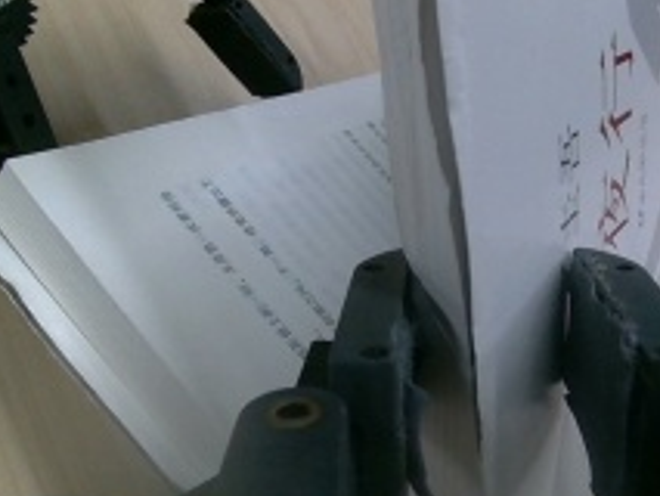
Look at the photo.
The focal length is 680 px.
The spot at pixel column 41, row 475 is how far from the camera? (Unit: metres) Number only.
0.21
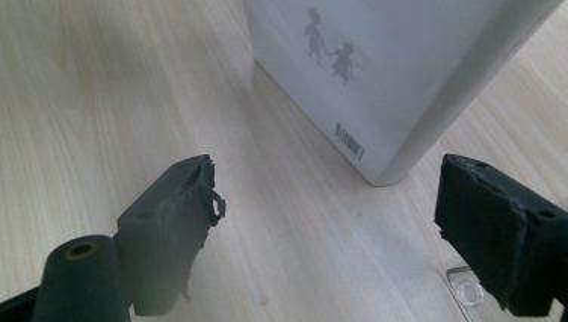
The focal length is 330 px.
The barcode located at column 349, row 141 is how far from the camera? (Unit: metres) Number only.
0.22
